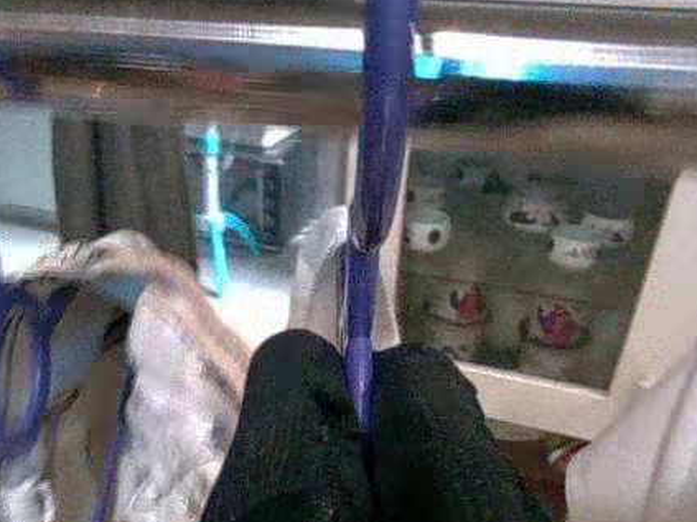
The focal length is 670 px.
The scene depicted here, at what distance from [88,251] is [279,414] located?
0.465ft

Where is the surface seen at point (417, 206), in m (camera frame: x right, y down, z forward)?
(0.080, -0.061, 0.785)

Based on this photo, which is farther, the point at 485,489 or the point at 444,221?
the point at 444,221

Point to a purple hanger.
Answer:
(381, 129)

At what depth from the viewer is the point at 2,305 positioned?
18.5cm

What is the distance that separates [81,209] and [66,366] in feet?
2.751

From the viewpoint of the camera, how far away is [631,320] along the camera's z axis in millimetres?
718

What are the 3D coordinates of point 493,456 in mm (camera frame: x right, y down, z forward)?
(15, 21, 69)

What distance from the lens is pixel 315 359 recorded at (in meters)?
0.082

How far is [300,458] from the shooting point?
0.064m

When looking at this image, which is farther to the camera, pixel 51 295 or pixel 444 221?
pixel 444 221

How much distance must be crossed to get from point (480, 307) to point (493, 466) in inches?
30.66

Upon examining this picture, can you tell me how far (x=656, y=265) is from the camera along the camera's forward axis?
678 millimetres

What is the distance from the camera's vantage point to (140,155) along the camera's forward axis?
95.1cm

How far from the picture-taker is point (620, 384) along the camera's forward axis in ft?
2.446

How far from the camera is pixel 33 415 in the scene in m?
0.214
